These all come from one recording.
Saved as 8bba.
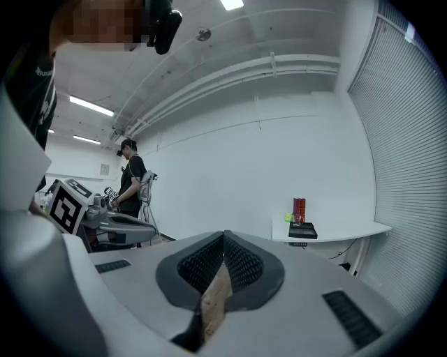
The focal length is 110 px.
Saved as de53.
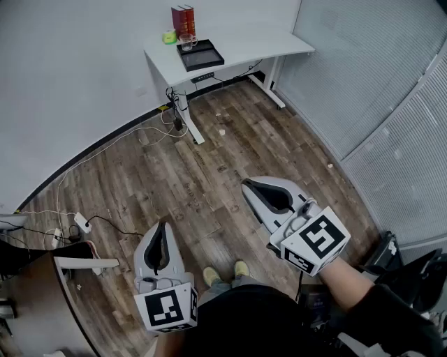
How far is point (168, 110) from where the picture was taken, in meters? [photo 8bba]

1.79

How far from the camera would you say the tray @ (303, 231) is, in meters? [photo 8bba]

0.70

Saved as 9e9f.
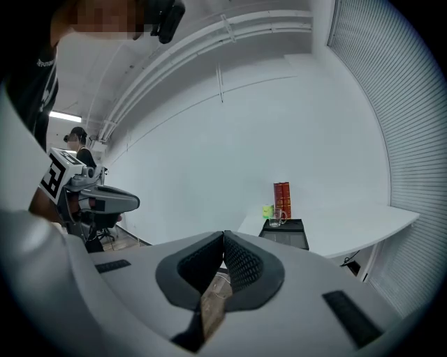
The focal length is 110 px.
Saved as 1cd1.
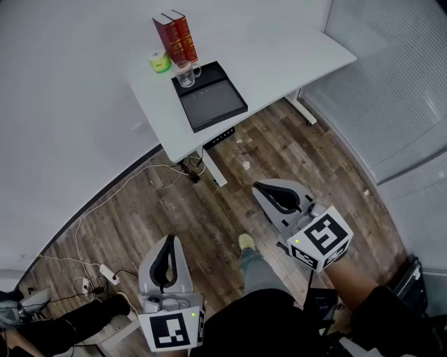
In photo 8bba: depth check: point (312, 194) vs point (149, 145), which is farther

point (149, 145)

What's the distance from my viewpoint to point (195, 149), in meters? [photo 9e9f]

1.16

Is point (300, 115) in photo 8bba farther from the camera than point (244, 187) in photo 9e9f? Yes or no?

Yes.

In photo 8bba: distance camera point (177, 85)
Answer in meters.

1.73

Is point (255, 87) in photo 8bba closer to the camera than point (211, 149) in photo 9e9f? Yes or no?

No.

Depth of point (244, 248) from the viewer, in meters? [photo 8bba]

0.08

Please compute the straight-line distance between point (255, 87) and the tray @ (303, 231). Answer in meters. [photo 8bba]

2.17

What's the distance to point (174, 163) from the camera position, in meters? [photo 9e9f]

1.29

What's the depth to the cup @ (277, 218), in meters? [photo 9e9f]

0.57

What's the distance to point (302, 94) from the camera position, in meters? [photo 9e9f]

0.73

